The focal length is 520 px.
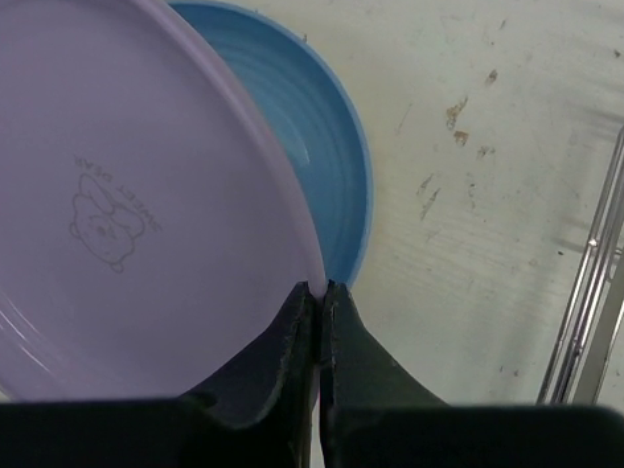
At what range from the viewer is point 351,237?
23.8cm

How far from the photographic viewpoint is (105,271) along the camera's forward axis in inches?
7.03

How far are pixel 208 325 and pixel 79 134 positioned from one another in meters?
0.070

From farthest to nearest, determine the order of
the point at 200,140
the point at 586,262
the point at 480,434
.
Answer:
1. the point at 586,262
2. the point at 200,140
3. the point at 480,434

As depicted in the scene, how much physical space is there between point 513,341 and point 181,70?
8.55 inches

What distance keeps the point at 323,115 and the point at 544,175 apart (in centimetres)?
12.5

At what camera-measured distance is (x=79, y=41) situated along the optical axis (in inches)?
5.61

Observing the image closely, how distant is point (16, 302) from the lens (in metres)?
0.199

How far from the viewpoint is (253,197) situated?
142 millimetres

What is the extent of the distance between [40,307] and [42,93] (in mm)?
81

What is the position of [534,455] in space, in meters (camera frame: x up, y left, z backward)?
(-0.014, -0.014, -0.032)

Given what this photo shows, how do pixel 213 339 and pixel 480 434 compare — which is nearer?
pixel 480 434

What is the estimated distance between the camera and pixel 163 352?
0.600 feet

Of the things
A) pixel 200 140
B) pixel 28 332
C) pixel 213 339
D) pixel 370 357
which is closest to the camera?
pixel 370 357

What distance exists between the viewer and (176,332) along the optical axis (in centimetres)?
17.7

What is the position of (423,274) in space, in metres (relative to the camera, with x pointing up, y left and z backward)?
(-0.021, -0.060, -0.274)

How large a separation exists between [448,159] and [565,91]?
0.075 meters

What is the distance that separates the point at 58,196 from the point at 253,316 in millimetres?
74

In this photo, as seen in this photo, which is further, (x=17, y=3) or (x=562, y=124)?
(x=562, y=124)

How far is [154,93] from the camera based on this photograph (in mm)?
141

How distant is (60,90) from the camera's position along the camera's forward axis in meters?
0.153

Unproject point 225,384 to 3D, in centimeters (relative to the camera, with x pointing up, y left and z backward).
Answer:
(-2.4, 1.4, -8.5)

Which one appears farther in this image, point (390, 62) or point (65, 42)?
point (390, 62)
